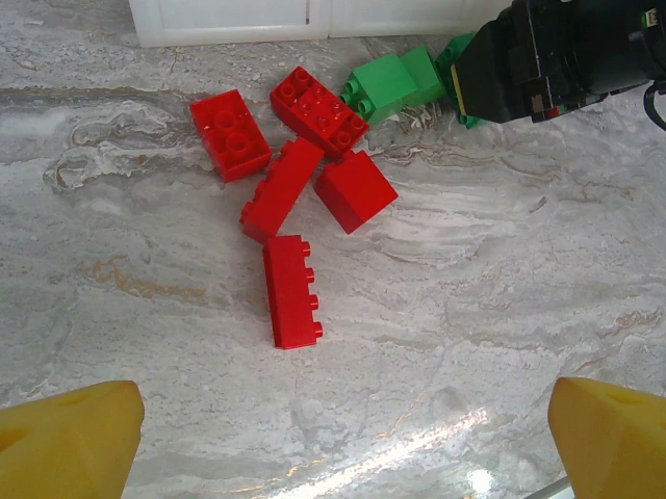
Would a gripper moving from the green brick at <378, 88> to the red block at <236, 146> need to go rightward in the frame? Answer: No.
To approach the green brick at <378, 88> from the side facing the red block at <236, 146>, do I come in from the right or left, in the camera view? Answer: Left.
